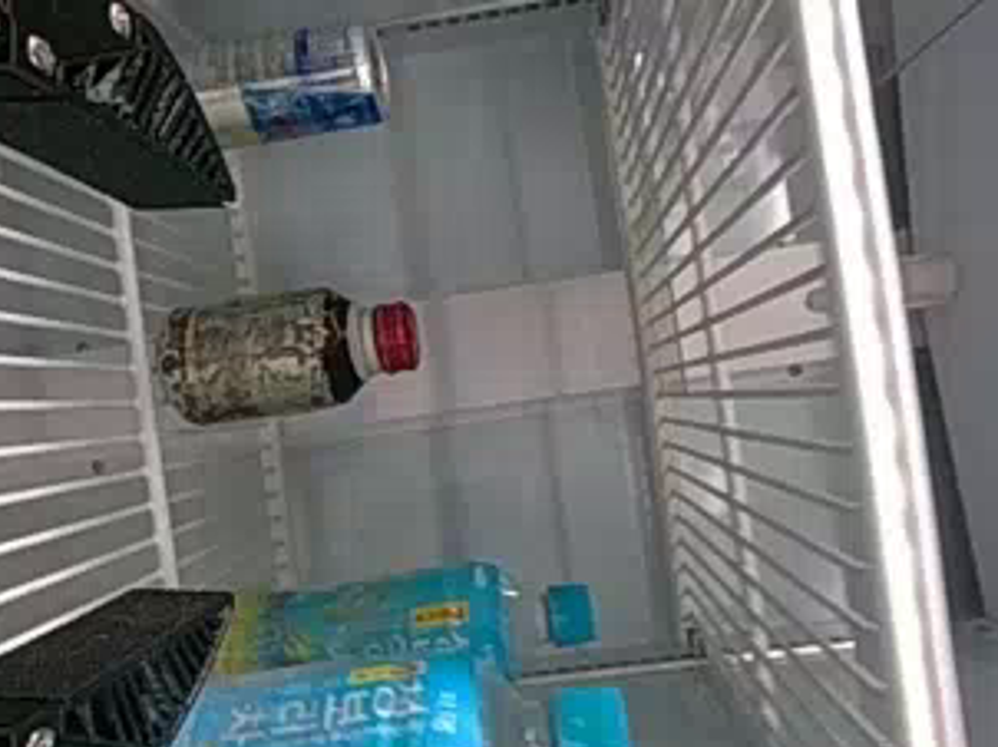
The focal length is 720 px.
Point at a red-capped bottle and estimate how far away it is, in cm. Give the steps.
Location: (275, 355)
Edge pixels: (159, 370), (418, 337)
Size in pixels = √((418 - 159)² + (370 - 337)²) = 261 px
Real size ≈ 13.2 cm
Distance = focal length × real size / size in pixels = 720 × 13.2 / 261 = 36.4 cm
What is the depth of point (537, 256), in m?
0.53
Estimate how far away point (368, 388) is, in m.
0.52
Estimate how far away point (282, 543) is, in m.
0.52
